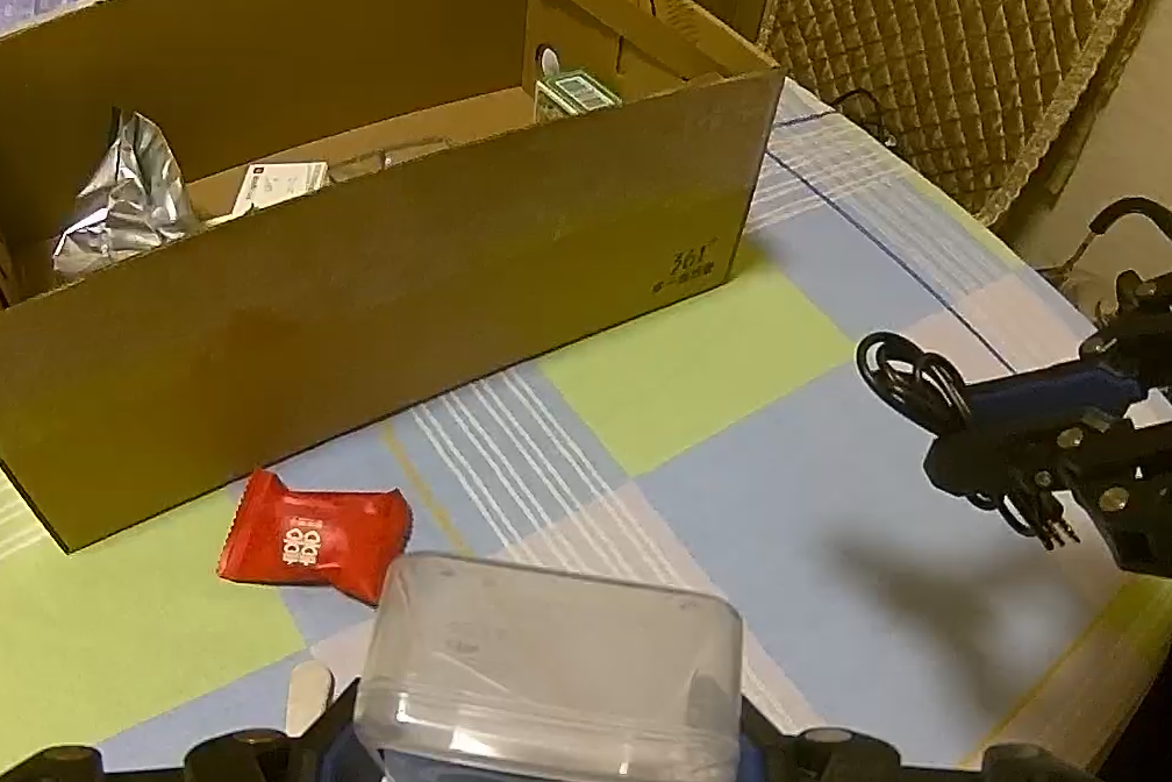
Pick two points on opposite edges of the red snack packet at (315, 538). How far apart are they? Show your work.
True span ≈ 3.6 cm
Edge pixels: (308, 586), (324, 491)
Apparent span = sqrt((324 - 308)^2 + (586 - 491)^2) = 96 px
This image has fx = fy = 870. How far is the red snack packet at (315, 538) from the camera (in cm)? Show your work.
Depth = focal length * true span / apparent span = 870 * 3.6 / 96 = 32.6 cm
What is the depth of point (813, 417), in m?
0.37
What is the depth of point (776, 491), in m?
0.35
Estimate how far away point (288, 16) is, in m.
0.37
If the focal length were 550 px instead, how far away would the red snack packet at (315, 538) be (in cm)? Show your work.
Depth = focal length * true span / apparent span = 550 * 3.6 / 96 = 20.6 cm
